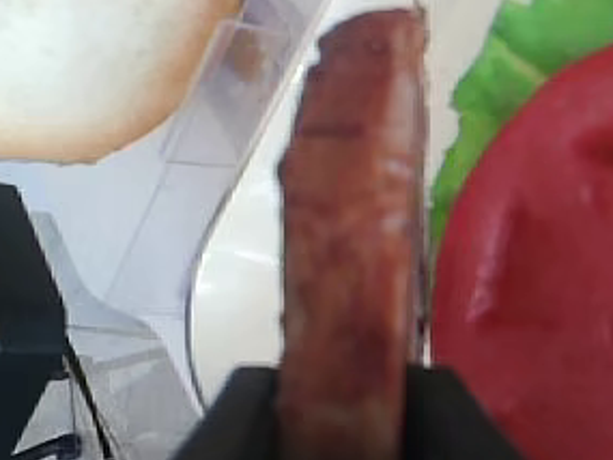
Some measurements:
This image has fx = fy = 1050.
Find the brown meat patty. Give the pixel, then the depth in centimetres.
Answer:
(351, 364), 9.8 cm
Compare the depth of the point at (355, 1) and the point at (373, 278); which is closer to the camera?
Answer:
the point at (373, 278)
What depth does the camera see the point at (149, 269) at?
Answer:
approx. 32.0 cm
